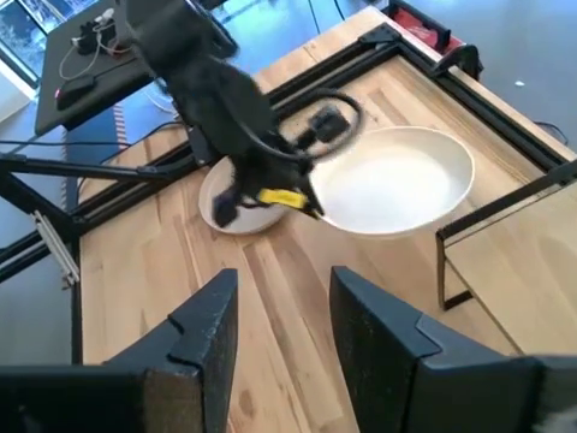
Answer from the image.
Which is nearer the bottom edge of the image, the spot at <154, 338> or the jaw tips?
the spot at <154, 338>
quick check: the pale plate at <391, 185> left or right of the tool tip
right
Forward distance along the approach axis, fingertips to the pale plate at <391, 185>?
38.3 cm
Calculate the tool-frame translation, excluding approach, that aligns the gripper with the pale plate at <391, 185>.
right 17.1 cm and down 8.0 cm
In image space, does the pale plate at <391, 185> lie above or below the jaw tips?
above
